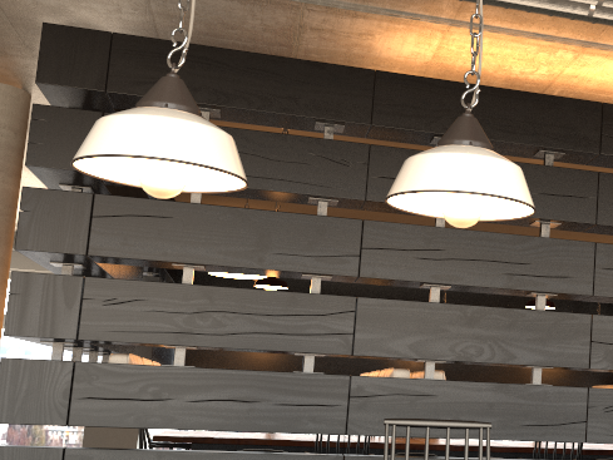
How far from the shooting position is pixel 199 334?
523 cm

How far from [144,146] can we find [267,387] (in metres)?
3.00

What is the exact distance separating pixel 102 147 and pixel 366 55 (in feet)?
13.7

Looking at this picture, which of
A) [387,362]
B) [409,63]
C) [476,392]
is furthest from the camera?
[387,362]

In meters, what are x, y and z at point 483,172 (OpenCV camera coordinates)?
(0.40, -0.13, 2.38)

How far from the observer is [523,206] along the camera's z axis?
2.58 meters

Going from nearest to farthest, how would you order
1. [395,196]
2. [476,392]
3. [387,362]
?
[395,196] → [476,392] → [387,362]

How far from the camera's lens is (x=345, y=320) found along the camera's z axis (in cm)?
526

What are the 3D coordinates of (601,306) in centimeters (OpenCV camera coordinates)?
(318, 84, 1118)

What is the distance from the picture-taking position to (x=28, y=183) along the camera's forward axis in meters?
11.9

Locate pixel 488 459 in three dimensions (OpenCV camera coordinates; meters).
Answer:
(0.58, 0.75, 3.39)

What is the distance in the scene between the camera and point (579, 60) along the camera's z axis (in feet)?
19.5

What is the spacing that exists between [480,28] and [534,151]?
3.05m

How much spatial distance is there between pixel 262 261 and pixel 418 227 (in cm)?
76

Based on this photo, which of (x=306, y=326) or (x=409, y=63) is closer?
(x=306, y=326)

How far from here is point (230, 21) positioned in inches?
241

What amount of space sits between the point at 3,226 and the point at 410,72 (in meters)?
3.08

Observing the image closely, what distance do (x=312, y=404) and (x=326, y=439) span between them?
7.6 inches

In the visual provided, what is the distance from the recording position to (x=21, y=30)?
6.78 meters

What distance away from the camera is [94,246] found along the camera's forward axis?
5.27 meters

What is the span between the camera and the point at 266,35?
627cm

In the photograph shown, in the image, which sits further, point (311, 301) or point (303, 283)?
point (303, 283)
